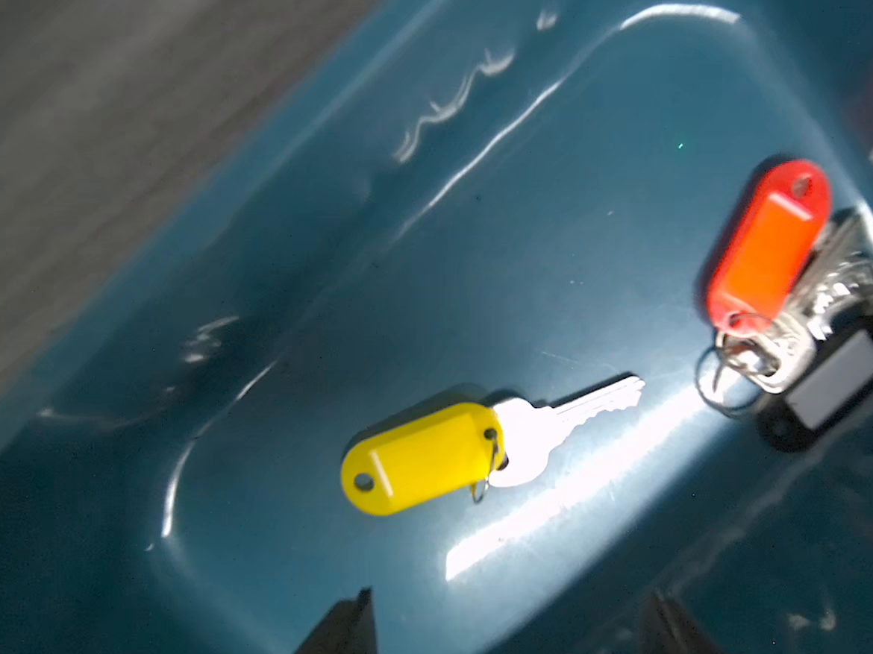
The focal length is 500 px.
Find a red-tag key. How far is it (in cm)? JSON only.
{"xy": [789, 206], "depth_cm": 13.7}
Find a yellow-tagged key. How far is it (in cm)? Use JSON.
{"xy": [441, 452], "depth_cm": 13.9}
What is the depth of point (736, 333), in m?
0.143
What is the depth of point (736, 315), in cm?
14.2
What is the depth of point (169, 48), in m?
0.123
